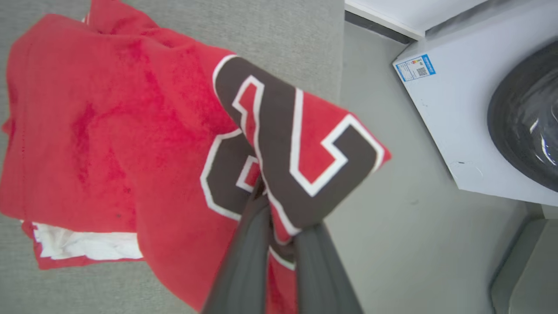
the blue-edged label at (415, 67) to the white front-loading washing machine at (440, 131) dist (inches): 10.8
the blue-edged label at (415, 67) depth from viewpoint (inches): 27.9
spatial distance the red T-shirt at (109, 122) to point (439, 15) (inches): 34.7
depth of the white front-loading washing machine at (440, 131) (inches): 31.4
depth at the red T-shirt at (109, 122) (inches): 5.2
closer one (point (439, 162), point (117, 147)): point (117, 147)
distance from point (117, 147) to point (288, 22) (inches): 7.7
